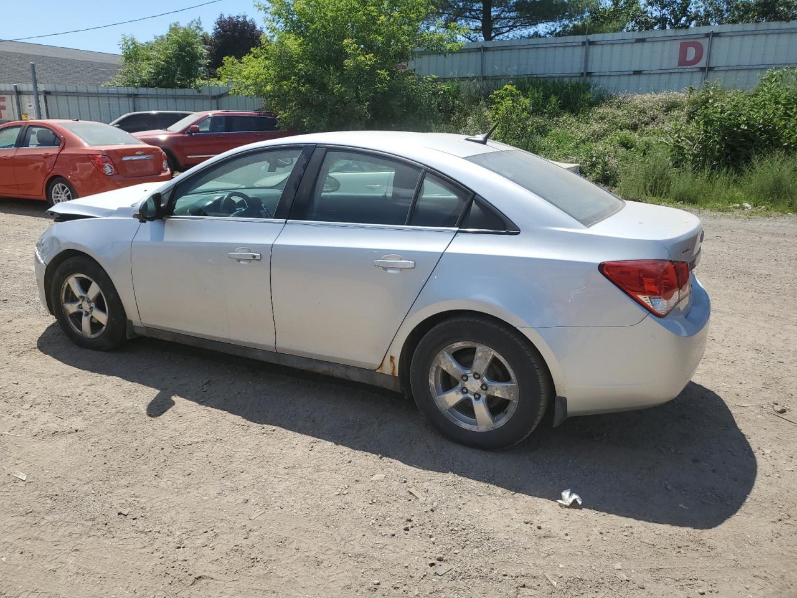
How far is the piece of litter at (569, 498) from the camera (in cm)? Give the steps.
Edge pixels: (556, 501), (582, 501)
True span ~ 12.5 cm
Apparent span = 582 - 556 = 26 px
Focal length ~ 690 px
Distance from the camera = focal length * true span / apparent span = 690 * 12.5 / 26 = 331.7 cm
